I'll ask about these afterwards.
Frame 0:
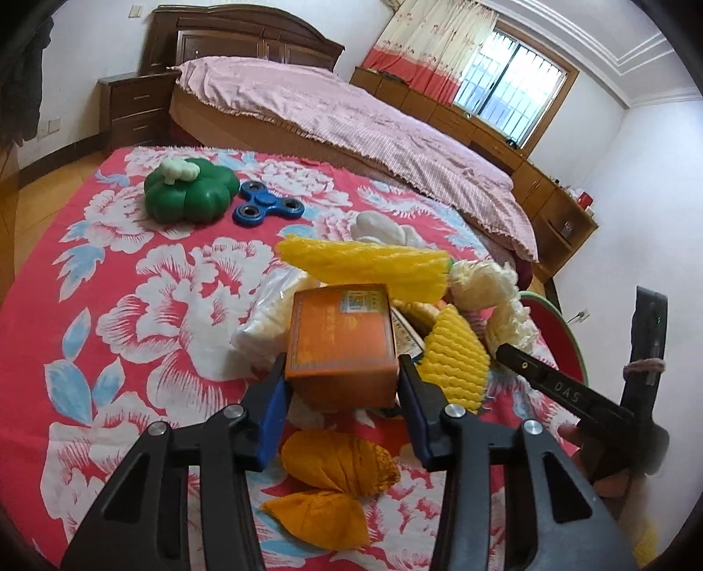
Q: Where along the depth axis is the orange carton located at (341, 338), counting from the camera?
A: 0.103 m
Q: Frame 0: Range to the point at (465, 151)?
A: 1.670 m
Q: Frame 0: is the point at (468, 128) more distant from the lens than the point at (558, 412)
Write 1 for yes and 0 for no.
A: 1
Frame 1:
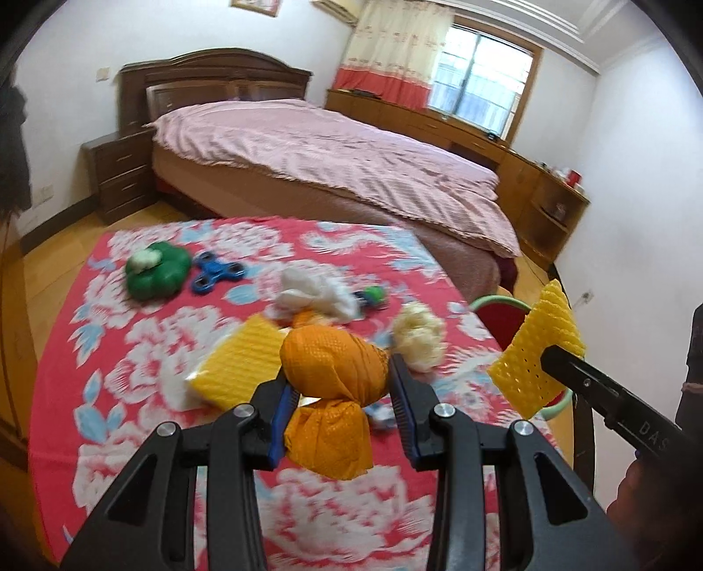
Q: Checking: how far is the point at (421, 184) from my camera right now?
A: 0.909 m
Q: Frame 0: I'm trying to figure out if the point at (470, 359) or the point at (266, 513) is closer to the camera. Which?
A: The point at (266, 513)
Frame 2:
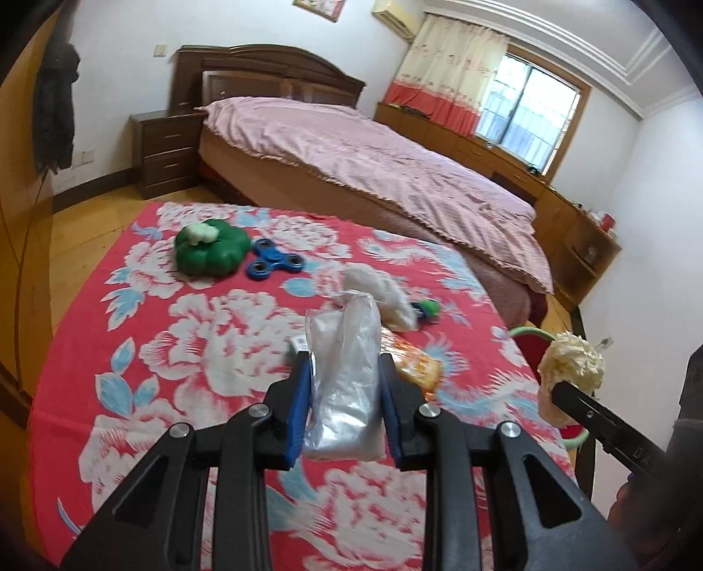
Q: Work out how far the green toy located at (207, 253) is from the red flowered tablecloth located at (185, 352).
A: 0.111 m
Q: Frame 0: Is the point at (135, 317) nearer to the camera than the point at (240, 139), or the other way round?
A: The point at (135, 317)
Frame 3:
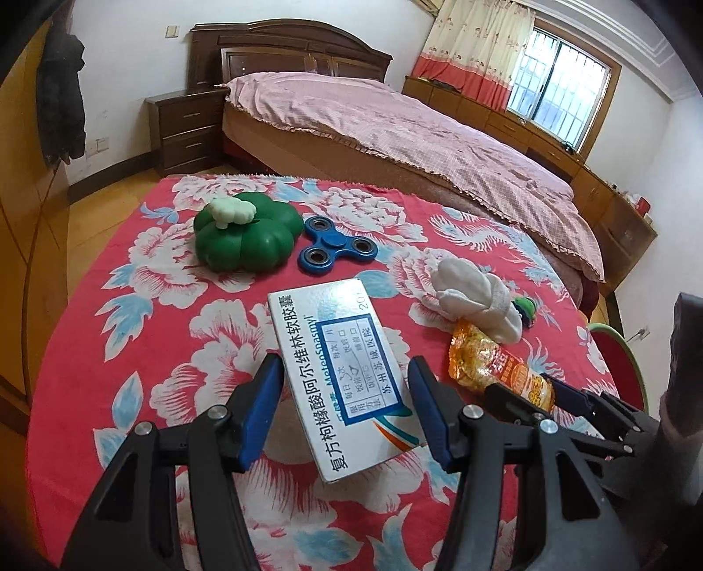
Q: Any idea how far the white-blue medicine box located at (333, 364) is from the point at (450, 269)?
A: 0.128 m
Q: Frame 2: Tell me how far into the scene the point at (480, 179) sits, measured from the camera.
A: 1.792 m
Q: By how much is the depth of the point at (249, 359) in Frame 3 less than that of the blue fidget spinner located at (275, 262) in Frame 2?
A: 0.154 m
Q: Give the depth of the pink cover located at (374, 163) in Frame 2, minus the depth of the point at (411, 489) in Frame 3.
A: 0.898 m
